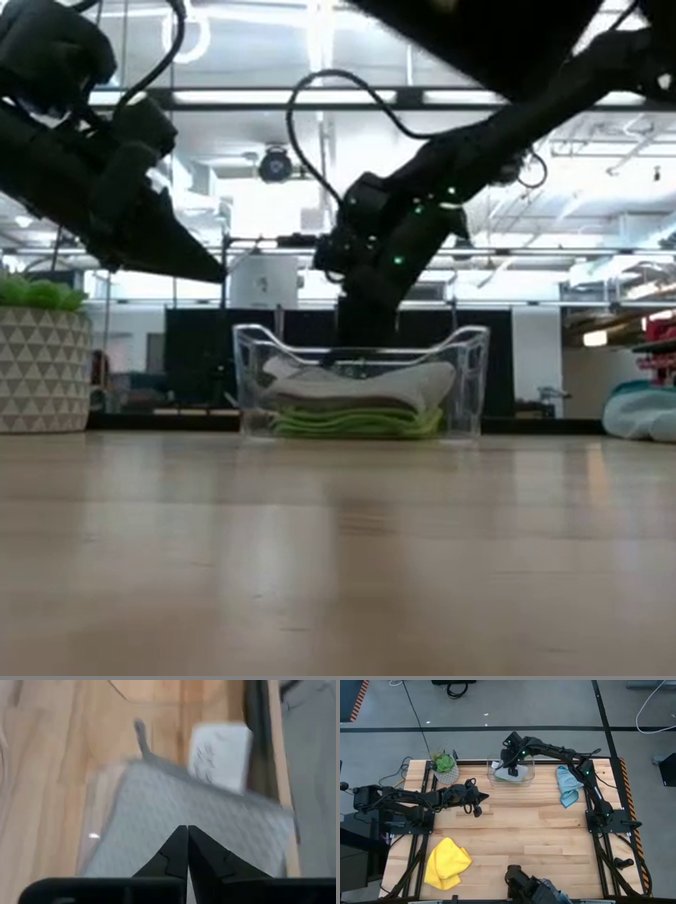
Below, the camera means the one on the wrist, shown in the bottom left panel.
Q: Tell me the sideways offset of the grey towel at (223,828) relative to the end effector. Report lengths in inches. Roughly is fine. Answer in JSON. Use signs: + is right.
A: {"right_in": 1}
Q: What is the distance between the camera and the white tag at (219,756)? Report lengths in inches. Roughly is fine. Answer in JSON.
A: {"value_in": 5}
